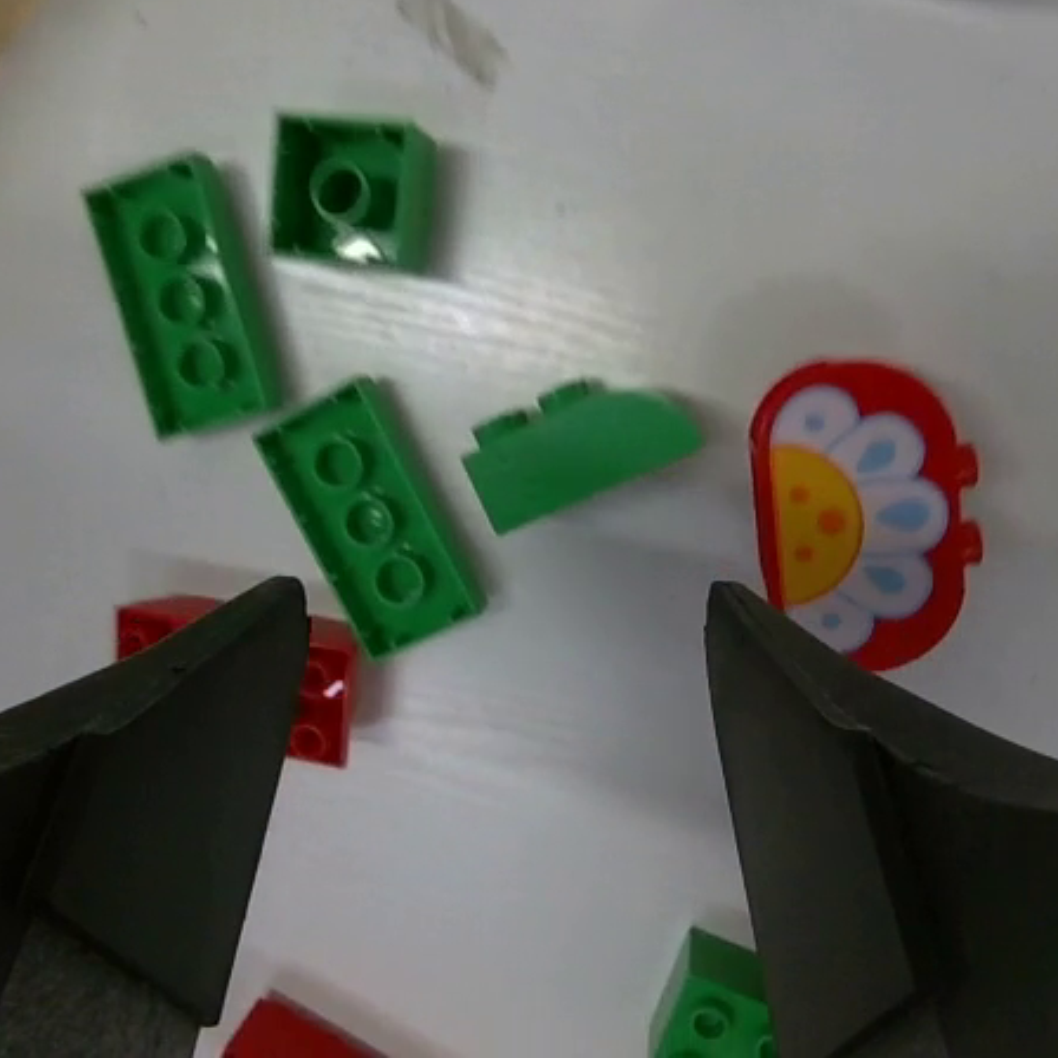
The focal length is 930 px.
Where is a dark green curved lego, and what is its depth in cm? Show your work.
Pixel: (593, 438)
Opposite edges: (472, 485), (673, 402)
Size in the image = √((673 − 472)² + (485 − 402)²) = 217 px
Real size ≈ 4.6 cm
Depth = focal length × real size ÷ size in the image = 930 × 4.6 ÷ 217 = 19.7 cm
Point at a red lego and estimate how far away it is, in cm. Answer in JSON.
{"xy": [272, 1016], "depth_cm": 25.3}
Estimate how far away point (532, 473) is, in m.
0.195
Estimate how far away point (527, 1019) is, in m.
0.248
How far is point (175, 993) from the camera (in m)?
0.098
